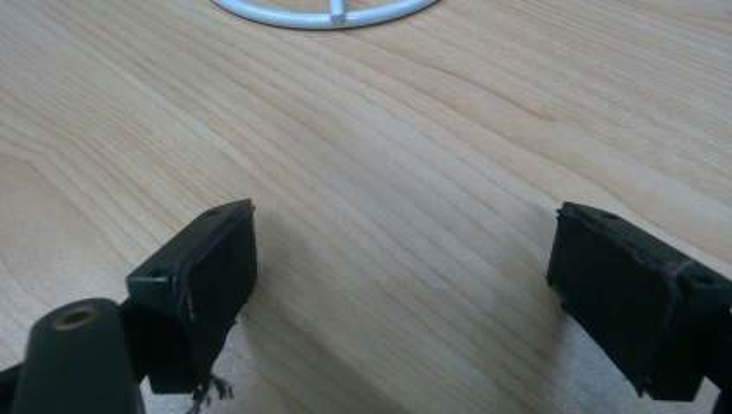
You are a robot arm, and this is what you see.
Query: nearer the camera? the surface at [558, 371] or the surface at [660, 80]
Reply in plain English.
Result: That would be the surface at [558, 371].
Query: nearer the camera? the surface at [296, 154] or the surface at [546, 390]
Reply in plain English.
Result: That would be the surface at [546, 390].
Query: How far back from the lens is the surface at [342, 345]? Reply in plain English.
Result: It's roughly 12 centimetres from the lens.
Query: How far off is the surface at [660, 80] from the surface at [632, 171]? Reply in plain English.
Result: Estimated: 5 centimetres.
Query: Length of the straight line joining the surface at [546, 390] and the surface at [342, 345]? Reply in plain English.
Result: Roughly 6 centimetres.
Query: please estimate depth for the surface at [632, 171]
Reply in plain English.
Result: Somewhere near 13 centimetres.
